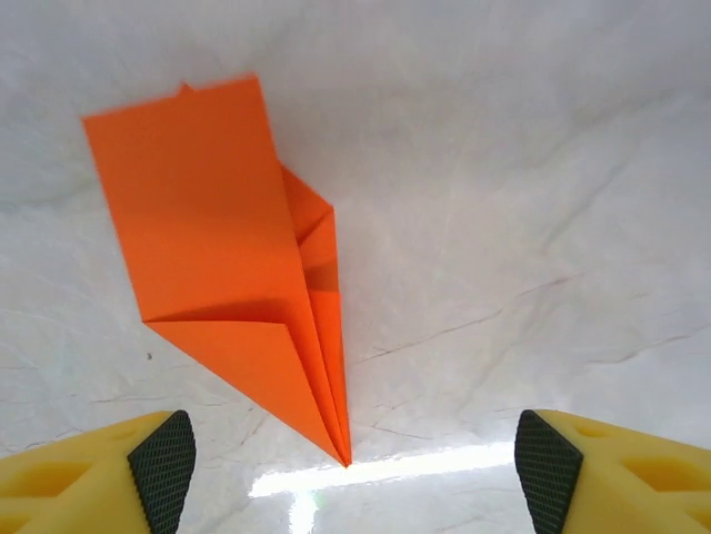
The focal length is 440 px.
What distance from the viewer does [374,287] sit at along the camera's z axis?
22.2cm

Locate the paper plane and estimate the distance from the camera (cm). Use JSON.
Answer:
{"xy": [228, 250], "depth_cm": 20.0}

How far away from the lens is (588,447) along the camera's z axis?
71 millimetres

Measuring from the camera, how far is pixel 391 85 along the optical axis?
0.218 metres

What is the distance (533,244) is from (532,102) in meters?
0.071

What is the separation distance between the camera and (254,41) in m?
0.216

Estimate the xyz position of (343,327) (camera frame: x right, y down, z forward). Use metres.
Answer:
(-0.003, 0.030, 0.223)

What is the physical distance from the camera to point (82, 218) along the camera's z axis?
0.219 m

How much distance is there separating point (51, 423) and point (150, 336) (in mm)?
69

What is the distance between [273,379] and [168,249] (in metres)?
0.080

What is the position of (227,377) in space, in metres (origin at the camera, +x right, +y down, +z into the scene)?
(-0.061, 0.055, 0.218)

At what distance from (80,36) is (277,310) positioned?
17.0cm

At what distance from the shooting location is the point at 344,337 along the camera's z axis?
0.223 meters

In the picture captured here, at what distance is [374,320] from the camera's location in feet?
0.732

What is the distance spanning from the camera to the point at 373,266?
0.728 ft
